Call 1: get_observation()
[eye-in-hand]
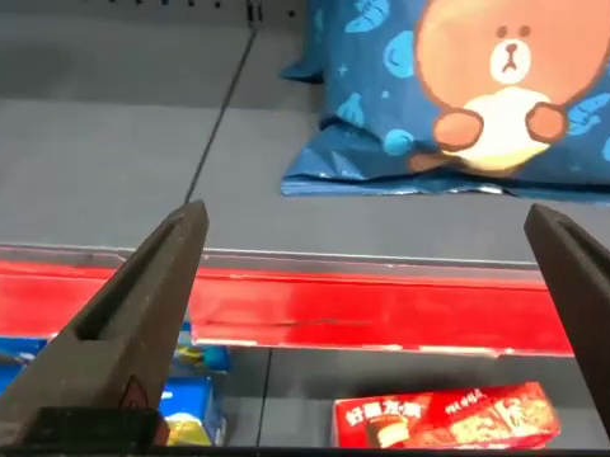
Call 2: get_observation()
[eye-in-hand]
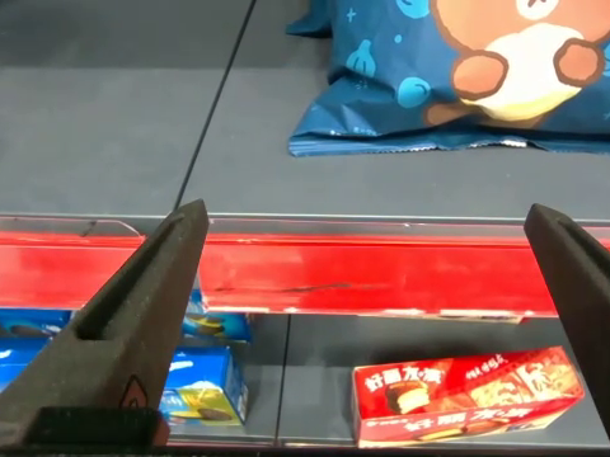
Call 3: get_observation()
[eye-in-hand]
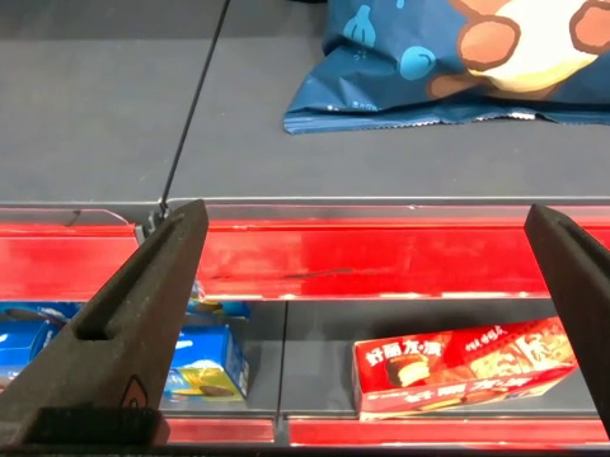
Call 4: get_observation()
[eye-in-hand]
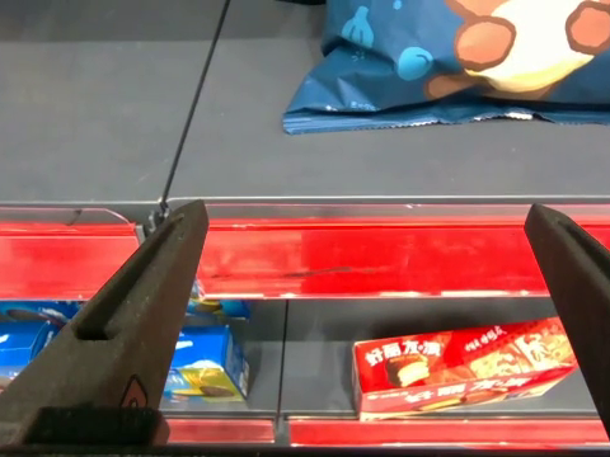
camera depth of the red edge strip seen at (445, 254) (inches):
7.1
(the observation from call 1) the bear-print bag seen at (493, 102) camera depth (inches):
7.3
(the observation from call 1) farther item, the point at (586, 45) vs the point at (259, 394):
point at (259, 394)
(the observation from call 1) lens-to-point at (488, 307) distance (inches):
7.7
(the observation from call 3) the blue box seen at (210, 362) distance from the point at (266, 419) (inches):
5.5
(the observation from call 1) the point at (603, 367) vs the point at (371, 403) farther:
point at (371, 403)
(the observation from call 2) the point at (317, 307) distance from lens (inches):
7.9
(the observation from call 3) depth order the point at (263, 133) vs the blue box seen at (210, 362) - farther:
blue box seen at (210, 362)
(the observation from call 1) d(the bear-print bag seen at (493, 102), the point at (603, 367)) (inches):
5.5
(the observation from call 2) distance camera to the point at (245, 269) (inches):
7.8
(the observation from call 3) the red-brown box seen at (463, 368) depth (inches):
16.5
